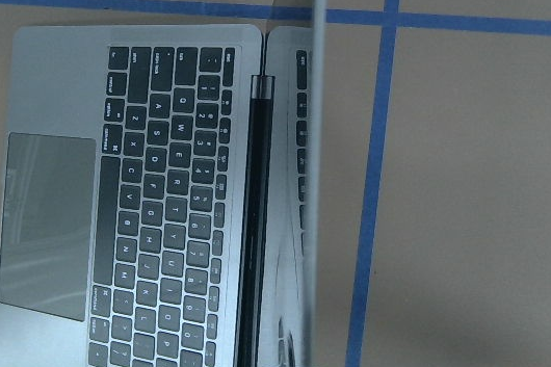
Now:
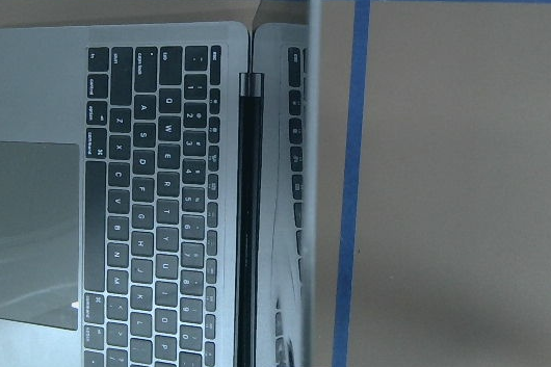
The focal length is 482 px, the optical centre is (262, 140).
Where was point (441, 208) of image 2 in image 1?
[458, 231]
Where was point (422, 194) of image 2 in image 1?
[440, 217]
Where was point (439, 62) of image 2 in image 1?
[462, 89]
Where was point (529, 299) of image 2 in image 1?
[543, 327]
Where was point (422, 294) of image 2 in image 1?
[437, 315]
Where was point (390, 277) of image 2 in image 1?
[405, 296]
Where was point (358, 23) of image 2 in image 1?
[384, 48]
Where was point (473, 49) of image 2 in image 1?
[496, 78]
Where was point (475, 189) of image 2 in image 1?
[493, 215]
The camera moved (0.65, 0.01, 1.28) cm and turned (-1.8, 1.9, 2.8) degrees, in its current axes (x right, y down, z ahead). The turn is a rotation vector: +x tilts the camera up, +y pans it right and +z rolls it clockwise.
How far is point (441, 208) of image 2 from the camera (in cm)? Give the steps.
Same point in image 1: (458, 231)
Lens distortion: small
With the camera's turn undone = (458, 231) rotated by (1.8, -1.9, -2.8) degrees = (442, 205)
Parallax in y = 205 − 208 = -3 px, too small to triangulate
Depth by eye ≈ 31.7 cm
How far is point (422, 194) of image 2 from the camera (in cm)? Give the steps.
Same point in image 1: (440, 217)
Lens distortion: small
With the camera's turn undone = (440, 217) rotated by (1.8, -1.9, -2.8) degrees = (424, 193)
Parallax in x = 424 − 422 = 2 px, too small to triangulate
Depth by eye ≈ 31.9 cm
